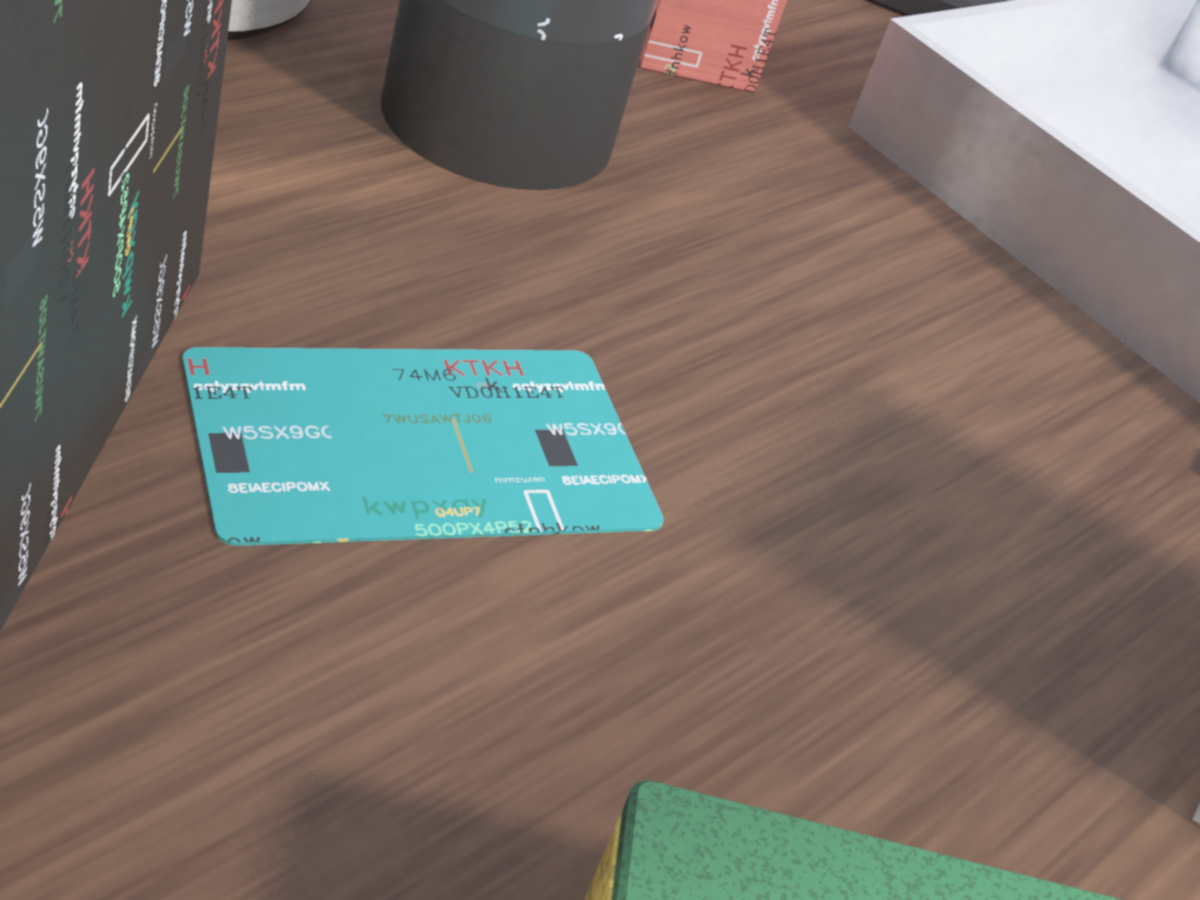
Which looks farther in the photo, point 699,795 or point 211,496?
point 211,496

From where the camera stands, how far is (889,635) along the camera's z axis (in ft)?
1.043

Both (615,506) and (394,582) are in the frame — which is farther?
(615,506)

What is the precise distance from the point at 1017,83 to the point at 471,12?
20.3cm

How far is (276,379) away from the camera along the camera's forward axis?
1.075ft

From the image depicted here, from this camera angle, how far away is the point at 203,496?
300 millimetres

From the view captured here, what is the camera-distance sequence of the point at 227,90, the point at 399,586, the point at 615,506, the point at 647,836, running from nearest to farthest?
the point at 647,836 < the point at 399,586 < the point at 615,506 < the point at 227,90

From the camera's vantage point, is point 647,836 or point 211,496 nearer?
point 647,836

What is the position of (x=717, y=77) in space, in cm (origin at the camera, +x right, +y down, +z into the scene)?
(3.3, -10.5, 47.0)

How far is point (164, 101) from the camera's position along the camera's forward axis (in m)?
0.277

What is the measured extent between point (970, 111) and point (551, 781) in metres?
0.244

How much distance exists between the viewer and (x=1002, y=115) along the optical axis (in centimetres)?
43.2

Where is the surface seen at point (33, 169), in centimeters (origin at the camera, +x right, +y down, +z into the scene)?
(-7.4, -3.7, 21.8)

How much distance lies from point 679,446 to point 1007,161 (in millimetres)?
147

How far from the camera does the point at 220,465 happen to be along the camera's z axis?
30.6 cm

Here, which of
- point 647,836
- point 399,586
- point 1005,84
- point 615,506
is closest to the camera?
point 647,836

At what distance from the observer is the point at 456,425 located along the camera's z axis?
33.1cm

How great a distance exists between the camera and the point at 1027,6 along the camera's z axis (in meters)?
0.484

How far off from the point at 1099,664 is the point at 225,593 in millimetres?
168

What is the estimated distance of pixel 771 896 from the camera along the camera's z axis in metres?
0.217

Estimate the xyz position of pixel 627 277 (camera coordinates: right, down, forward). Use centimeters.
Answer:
(0.6, -4.0, 38.7)

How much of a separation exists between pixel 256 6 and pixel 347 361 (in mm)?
126
